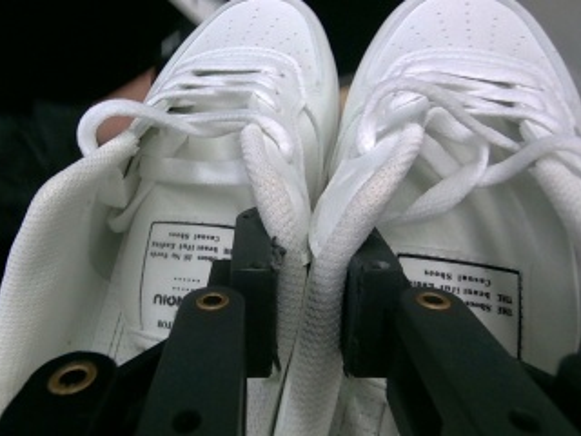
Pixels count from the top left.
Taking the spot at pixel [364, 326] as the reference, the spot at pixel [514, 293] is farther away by 2.4 inches.
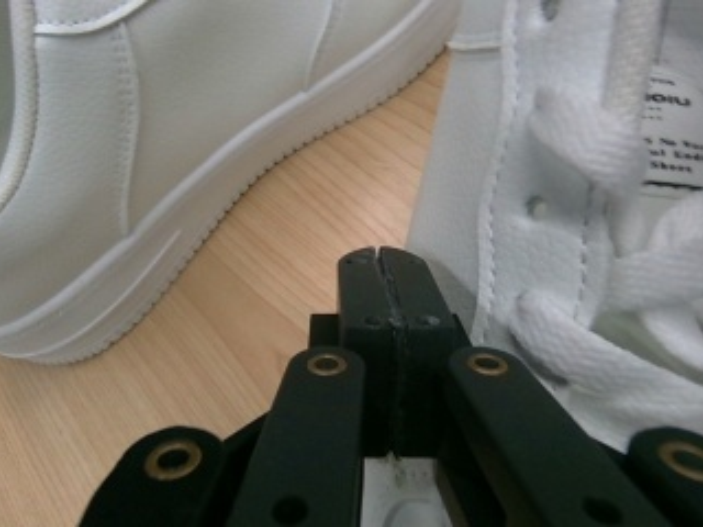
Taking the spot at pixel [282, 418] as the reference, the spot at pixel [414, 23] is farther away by 4.8 inches.
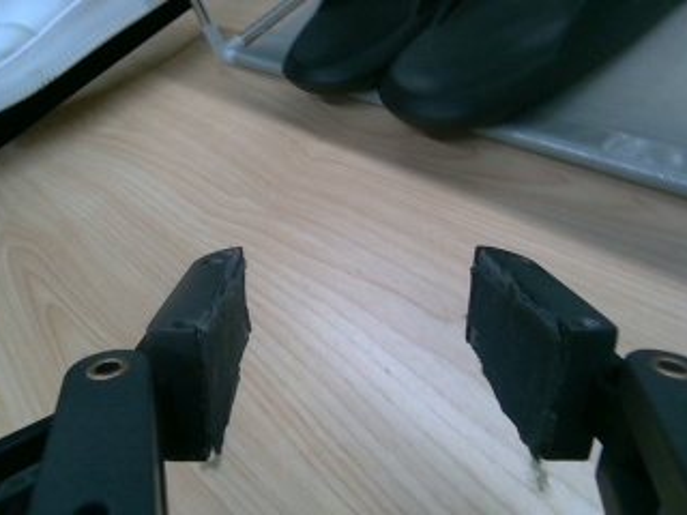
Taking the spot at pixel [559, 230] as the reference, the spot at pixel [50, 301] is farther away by 2.7 inches.
